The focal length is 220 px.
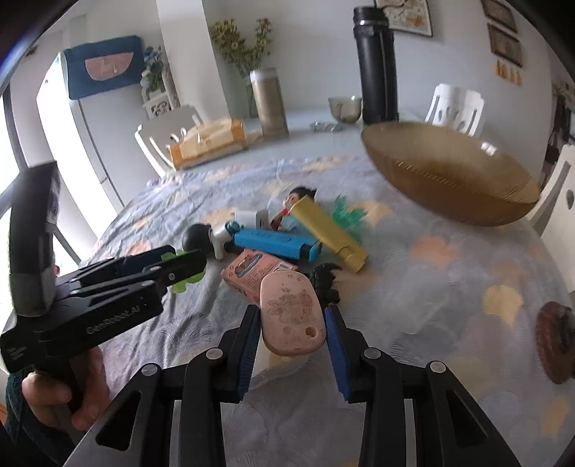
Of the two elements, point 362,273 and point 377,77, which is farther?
point 377,77

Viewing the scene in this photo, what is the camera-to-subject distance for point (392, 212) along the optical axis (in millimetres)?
237

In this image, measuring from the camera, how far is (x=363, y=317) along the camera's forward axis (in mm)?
156

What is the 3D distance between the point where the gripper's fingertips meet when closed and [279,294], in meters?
0.015

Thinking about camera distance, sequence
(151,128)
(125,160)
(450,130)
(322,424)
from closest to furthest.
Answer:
(322,424)
(450,130)
(151,128)
(125,160)

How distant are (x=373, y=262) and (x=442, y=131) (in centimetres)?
31.1

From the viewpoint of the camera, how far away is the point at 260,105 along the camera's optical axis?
0.454 m

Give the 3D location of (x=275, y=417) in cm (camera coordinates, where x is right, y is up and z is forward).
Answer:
(-0.9, -10.4, 11.5)

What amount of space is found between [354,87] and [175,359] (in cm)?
110.9

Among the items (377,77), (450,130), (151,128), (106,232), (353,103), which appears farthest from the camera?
(151,128)

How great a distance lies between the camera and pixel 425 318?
0.143 metres

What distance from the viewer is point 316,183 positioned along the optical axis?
1.011ft

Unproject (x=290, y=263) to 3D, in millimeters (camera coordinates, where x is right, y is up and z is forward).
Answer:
(1, -6, 182)

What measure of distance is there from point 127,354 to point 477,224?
0.376 meters

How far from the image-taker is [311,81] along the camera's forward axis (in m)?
0.774

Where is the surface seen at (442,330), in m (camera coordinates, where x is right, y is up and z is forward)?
(0.117, -0.057, 0.132)

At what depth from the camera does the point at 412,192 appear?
191 millimetres

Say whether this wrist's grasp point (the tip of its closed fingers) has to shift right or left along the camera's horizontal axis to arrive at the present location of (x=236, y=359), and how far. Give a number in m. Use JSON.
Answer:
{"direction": "left", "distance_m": 0.021}

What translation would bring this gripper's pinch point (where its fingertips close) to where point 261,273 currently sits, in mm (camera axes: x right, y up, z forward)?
(-24, 22, 49)

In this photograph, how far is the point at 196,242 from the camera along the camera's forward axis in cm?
20.9

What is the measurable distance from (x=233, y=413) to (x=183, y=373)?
0.261 feet

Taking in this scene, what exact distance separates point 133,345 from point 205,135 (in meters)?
0.473

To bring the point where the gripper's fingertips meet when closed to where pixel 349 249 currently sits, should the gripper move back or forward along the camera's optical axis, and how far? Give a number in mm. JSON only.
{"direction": "forward", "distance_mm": 54}

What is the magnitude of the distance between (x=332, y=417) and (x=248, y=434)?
0.055 metres

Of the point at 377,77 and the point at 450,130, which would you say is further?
the point at 377,77

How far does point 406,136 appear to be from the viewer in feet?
0.972

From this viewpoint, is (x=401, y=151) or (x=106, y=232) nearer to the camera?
(x=401, y=151)
